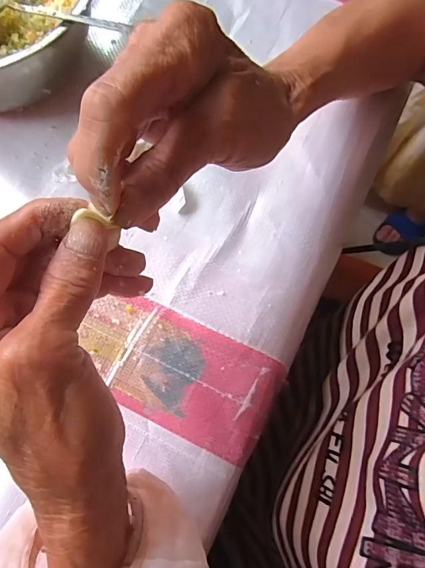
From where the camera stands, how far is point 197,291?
28.3 cm

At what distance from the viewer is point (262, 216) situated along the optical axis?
0.31 m

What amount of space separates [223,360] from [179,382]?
34 mm

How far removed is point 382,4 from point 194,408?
27.9 centimetres

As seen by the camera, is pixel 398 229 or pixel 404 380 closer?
pixel 404 380

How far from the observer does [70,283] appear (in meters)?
0.14

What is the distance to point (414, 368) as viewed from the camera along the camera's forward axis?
0.744 feet

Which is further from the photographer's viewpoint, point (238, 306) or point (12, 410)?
point (238, 306)

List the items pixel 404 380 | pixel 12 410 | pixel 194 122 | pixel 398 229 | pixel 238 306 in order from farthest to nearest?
pixel 398 229
pixel 238 306
pixel 404 380
pixel 194 122
pixel 12 410

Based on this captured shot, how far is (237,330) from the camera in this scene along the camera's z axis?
10.86 inches

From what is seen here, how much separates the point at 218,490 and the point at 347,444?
0.272 feet

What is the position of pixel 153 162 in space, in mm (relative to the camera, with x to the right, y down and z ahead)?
(-25, -49, 157)

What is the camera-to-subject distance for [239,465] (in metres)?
0.26

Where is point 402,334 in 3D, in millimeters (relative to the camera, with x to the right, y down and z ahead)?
(116, 33, 271)

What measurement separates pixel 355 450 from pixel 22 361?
0.20 m

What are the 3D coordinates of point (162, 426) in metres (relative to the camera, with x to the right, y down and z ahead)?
(-0.035, 0.095, 0.253)

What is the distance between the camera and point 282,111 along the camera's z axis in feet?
0.60

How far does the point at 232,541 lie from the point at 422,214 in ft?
3.53

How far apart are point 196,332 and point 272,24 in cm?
28.1

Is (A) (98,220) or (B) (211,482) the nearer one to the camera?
(A) (98,220)

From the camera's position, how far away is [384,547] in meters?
0.20

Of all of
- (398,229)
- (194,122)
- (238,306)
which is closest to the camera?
(194,122)

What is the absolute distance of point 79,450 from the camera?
12.4 cm
